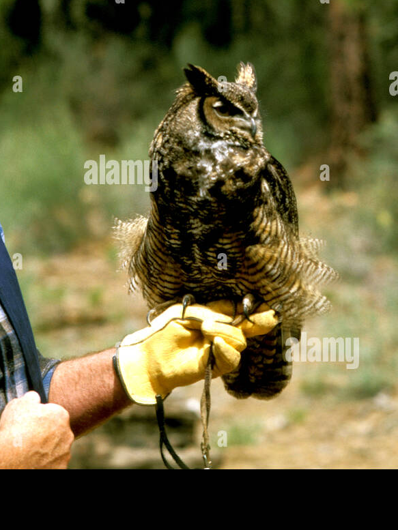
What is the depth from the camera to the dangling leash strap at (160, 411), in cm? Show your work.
Opposite edges: (211, 350), (208, 469)
Actual size across the view ~ 32.3 cm
Size in the image = sqrt((211 - 208)**2 + (469 - 350)**2) = 119 px
Focal length ~ 840 px
Depth = focal length * actual size / size in the image = 840 * 32.3 / 119 = 228.0 cm
